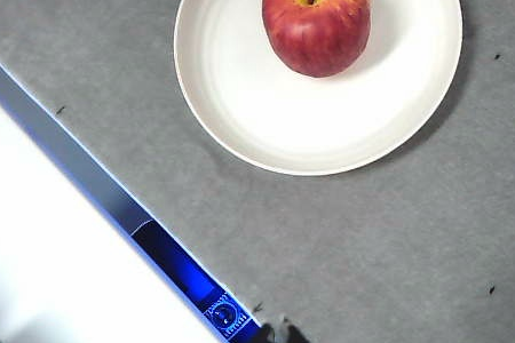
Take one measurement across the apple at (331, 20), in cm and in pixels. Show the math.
True size: about 6.7 cm
Endpoints: (263, 20), (370, 20)
Apparent size = 370 - 263 = 107 px
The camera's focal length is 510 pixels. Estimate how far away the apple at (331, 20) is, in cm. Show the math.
Depth = focal length * true size / apparent size = 510 * 6.7 / 107 = 31.9 cm
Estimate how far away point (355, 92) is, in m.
0.37
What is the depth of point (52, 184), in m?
0.40
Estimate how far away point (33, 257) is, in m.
0.39
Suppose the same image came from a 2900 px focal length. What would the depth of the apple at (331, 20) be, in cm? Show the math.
Depth = focal length * true size / apparent size = 2900 * 6.7 / 107 = 181.6 cm
